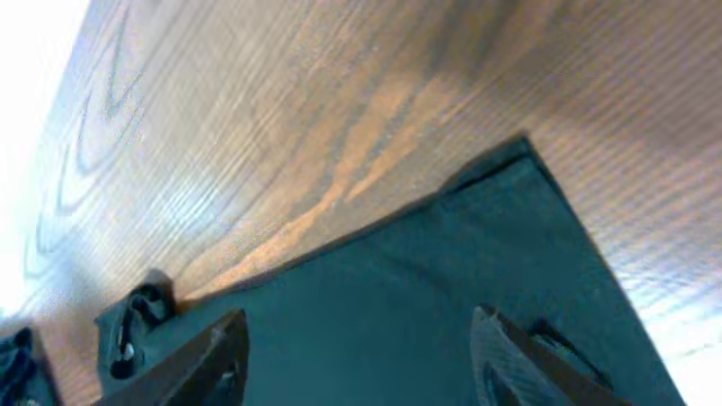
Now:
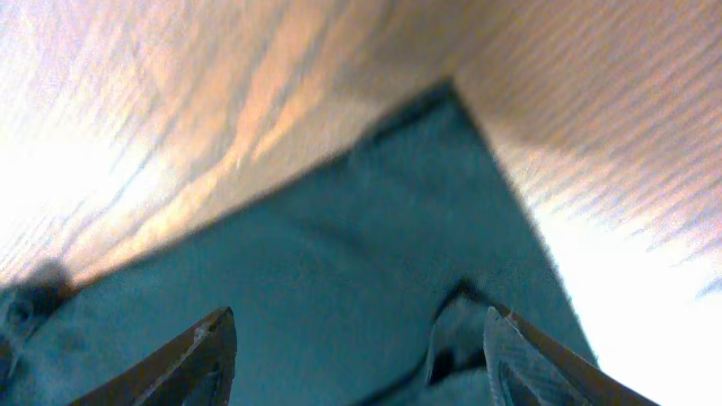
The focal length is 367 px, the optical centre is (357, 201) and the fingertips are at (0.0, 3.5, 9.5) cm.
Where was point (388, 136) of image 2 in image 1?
[468, 186]
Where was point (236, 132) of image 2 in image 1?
[333, 179]
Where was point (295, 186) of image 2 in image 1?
[383, 226]
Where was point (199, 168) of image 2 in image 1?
[299, 208]
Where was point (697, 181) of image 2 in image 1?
out of view
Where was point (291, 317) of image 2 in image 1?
[376, 344]
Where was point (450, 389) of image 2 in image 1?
out of view
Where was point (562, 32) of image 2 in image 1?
[632, 97]
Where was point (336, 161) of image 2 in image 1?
[421, 206]
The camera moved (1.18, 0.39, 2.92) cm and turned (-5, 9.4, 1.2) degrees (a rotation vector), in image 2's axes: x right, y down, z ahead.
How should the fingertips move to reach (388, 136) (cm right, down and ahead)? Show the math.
Match in image 1: (468, 186)
Lens distortion: small
Without the rotation = (468, 186) rotated by (5, -9.4, -1.2) degrees = (405, 153)
Parallax in x = 405 - 388 = 17 px
Pixels from centre = 405 - 357 = 48 px
Depth = (focal length * move right - pixels from centre * move ahead) / parallax = (367 * 1.18 - 48 * 2.92) / 17 = (433.06 - 140.16) / 17 = 292.9 / 17 = 17.2 cm
Right of the camera = (x - centre x) * depth / focal length = (388 - 357) * 17.2 / 367 = 1.5 cm
Down from the camera = (y - centre y) * depth / focal length = (136 - 201) * 17.2 / 367 = -3.0 cm
From the fingertips = (right, down, depth) - fingertips = (1.5, -3.0, 17.2) - (0.0, 3.5, 9.5) = (1.5, -6.5, 7.7) cm
Between the fingers? no
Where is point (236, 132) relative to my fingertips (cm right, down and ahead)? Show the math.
Match in image 1: (333, 179)
Lens distortion: small
Without the rotation = (333, 179) rotated by (5, -9.4, -1.2) degrees = (270, 147)
Parallax in x = 270 - 236 = 34 px
Pixels from centre = 270 - 357 = -87 px
Depth = (focal length * move right - pixels from centre * move ahead) / parallax = (367 * 1.18 - (-87) * 2.92) / 34 = (433.06 - (-254.04)) / 34 = 687.1 / 34 = 20.2 cm
Right of the camera = (x - centre x) * depth / focal length = (236 - 357) * 20.2 / 367 = -6.7 cm
Down from the camera = (y - centre y) * depth / focal length = (132 - 201) * 20.2 / 367 = -3.8 cm
From the fingertips = (right, down, depth) - fingertips = (-6.7, -3.8, 20.2) - (0.0, 3.5, 9.5) = (-6.7, -7.3, 10.7) cm
Between the fingers? no
